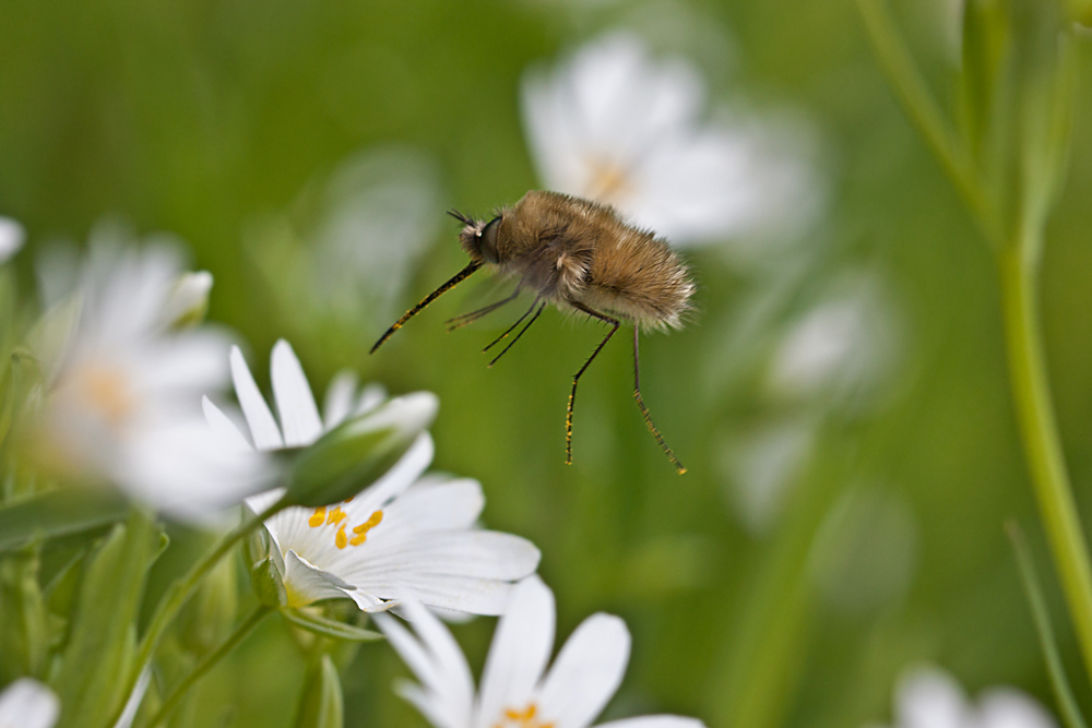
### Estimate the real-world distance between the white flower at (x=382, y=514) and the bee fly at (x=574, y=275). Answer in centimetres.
2.4 cm

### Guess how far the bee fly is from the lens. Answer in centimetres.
9.4 cm

